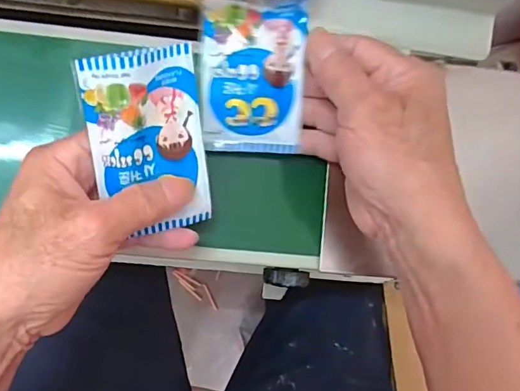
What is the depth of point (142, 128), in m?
0.262
